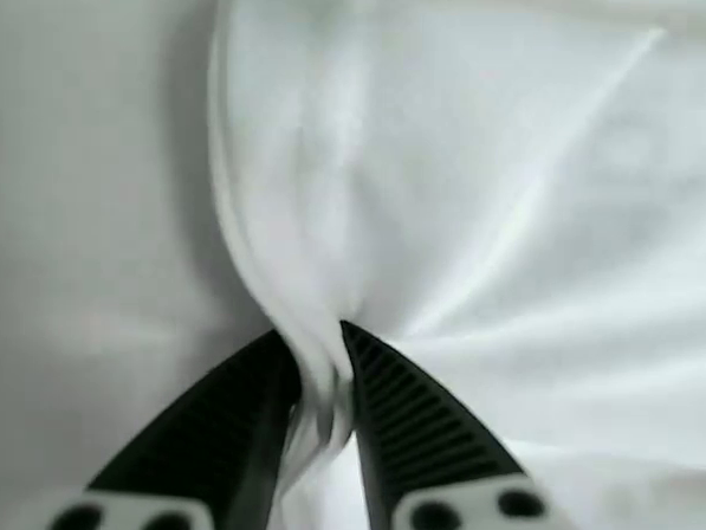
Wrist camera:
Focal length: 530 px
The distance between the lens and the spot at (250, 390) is 10.5 cm.
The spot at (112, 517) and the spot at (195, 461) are 1.6 cm apart.
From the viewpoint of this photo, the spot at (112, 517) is 7.3 cm away.
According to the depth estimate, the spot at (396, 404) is 10.2 cm from the camera.
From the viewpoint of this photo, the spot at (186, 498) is 7.9 cm away.
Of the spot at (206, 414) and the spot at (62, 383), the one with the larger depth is the spot at (62, 383).
